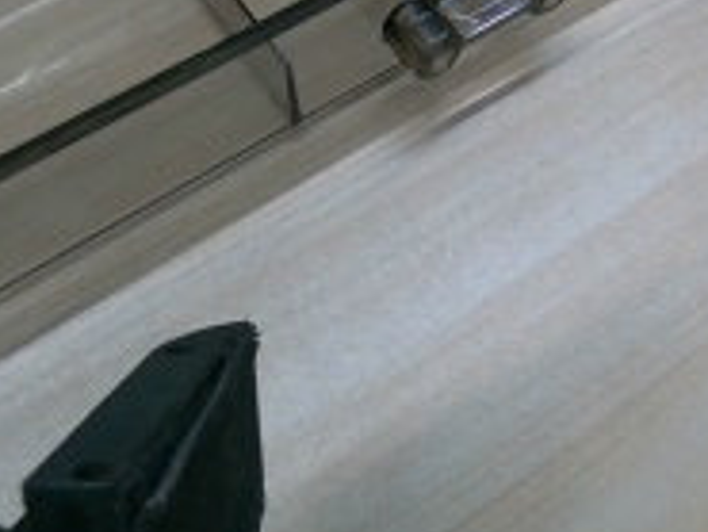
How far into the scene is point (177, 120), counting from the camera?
5.3 inches
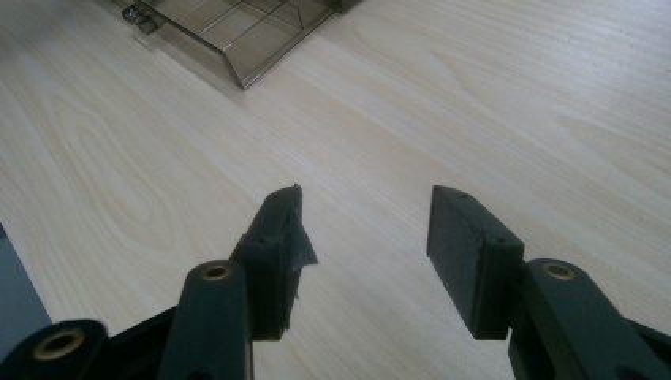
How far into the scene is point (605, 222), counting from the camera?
6.2 inches
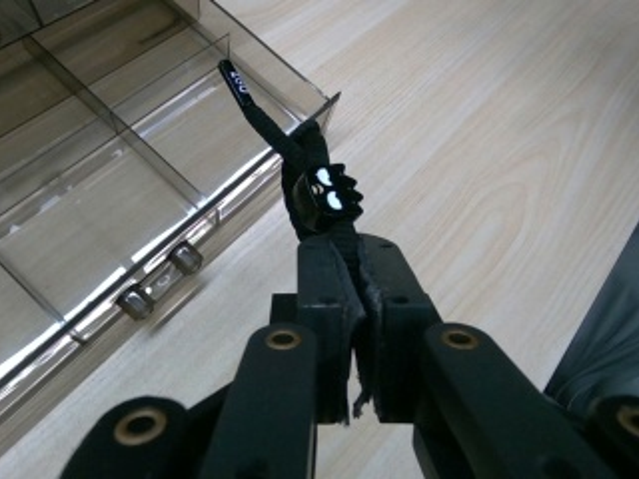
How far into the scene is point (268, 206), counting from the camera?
8.1 inches
